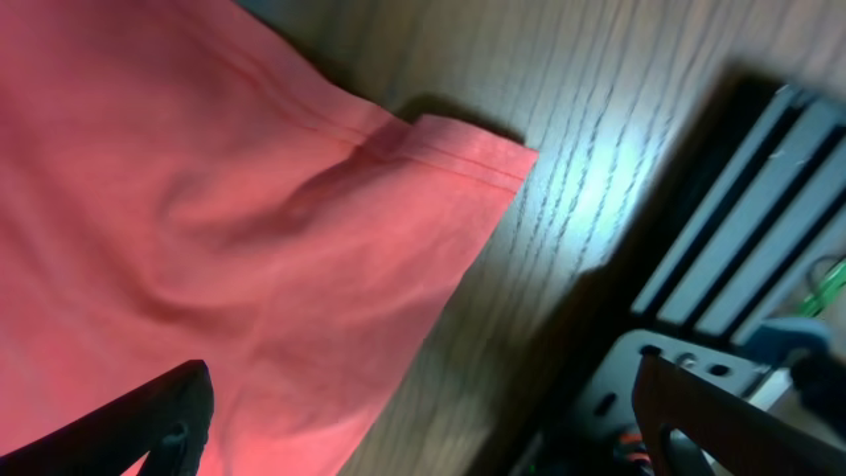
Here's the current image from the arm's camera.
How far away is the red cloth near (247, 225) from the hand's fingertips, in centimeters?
12.7 centimeters in a straight line.
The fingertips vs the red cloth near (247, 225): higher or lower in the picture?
In the picture, the fingertips appear lower than the red cloth near (247, 225).
